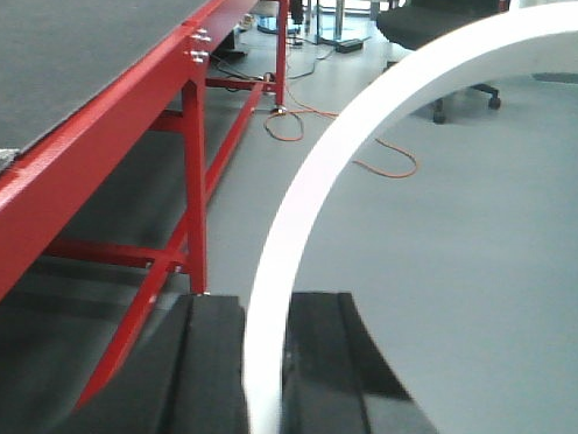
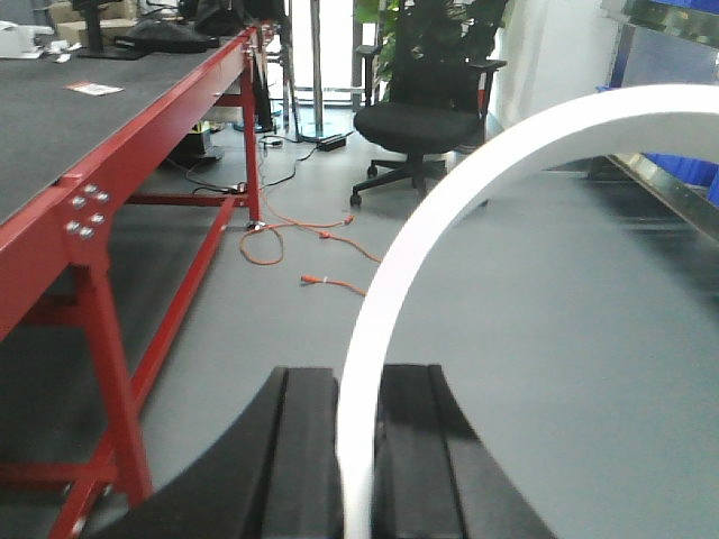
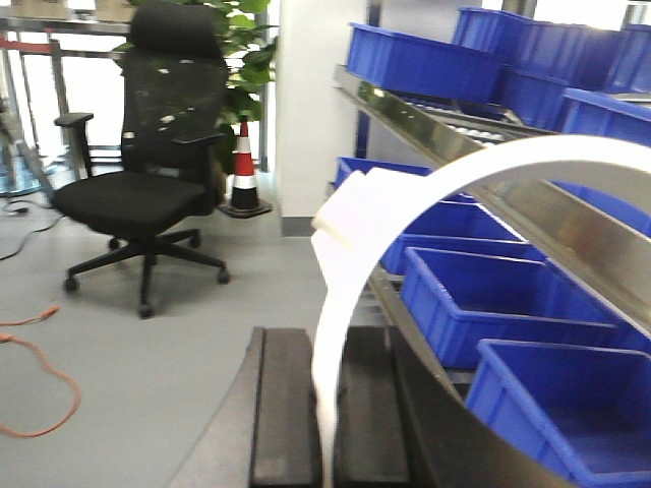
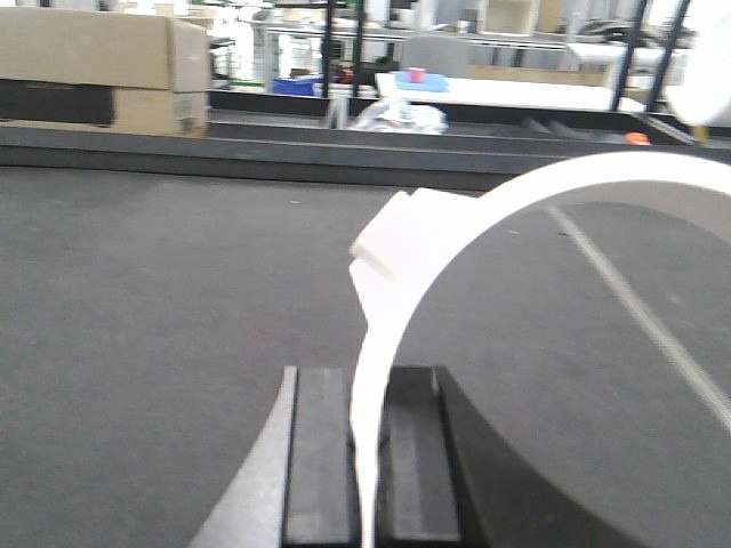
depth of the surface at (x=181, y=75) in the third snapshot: 2.1 m
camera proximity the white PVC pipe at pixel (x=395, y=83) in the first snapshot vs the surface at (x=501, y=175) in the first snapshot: The white PVC pipe at pixel (x=395, y=83) in the first snapshot
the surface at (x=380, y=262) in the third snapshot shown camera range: 1.7 m
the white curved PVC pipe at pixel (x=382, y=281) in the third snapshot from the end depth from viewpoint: 0.1 m
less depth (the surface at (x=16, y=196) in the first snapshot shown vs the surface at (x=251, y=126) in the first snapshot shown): The surface at (x=16, y=196) in the first snapshot shown
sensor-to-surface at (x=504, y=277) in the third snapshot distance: 1.6 m
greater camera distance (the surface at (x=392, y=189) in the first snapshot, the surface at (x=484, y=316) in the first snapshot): The surface at (x=392, y=189) in the first snapshot
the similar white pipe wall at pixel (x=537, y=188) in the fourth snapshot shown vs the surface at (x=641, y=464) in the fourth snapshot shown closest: The similar white pipe wall at pixel (x=537, y=188) in the fourth snapshot shown
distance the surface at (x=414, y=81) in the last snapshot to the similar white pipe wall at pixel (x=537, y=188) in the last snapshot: 2.5 m
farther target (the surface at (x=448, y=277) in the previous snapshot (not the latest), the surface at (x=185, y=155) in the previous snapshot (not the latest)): The surface at (x=185, y=155) in the previous snapshot (not the latest)
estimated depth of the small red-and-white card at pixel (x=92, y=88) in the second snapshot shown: 1.3 m
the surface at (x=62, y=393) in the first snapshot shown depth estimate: 1.4 m
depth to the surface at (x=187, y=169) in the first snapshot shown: 1.4 m
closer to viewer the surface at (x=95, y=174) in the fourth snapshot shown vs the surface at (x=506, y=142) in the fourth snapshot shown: The surface at (x=95, y=174) in the fourth snapshot shown
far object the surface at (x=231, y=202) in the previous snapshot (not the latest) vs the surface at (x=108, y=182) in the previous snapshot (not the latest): The surface at (x=231, y=202) in the previous snapshot (not the latest)
